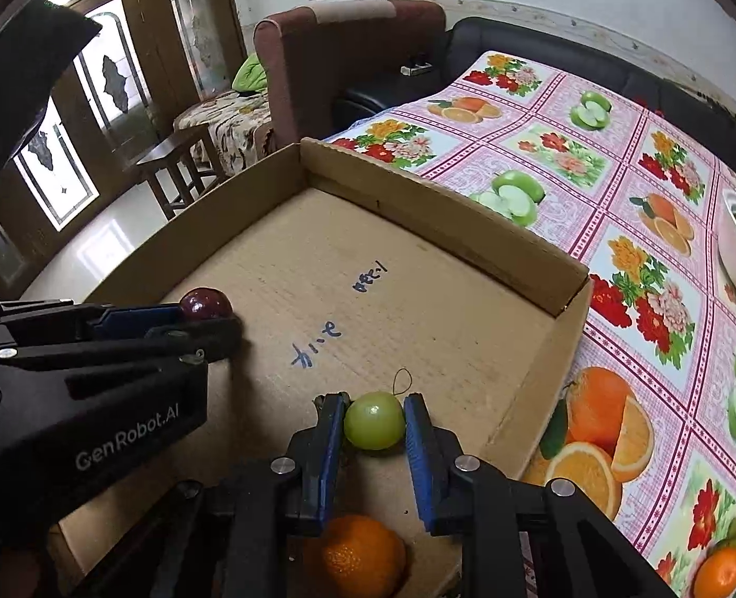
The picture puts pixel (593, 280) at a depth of 4.8 inches.
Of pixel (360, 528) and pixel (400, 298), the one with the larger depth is pixel (400, 298).
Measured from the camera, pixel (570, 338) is 4.3 inches away.
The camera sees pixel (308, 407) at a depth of 5.1 inches.
